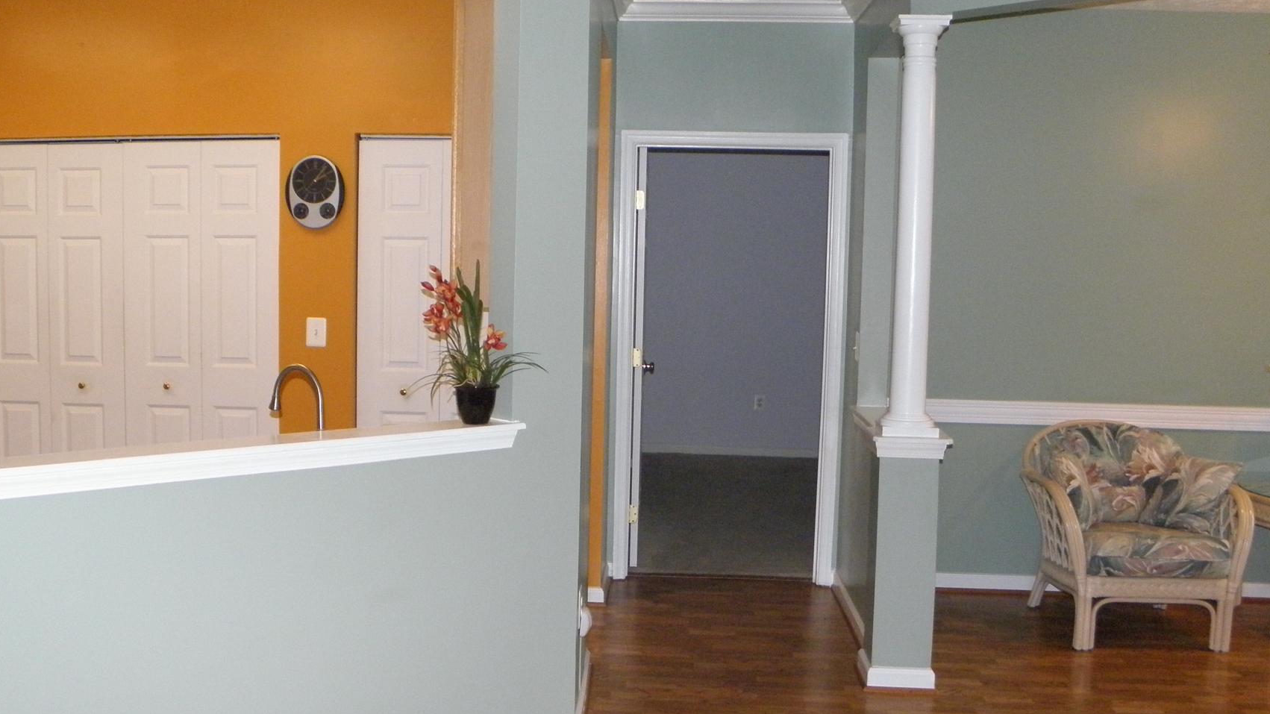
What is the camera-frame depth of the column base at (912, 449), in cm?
448.8
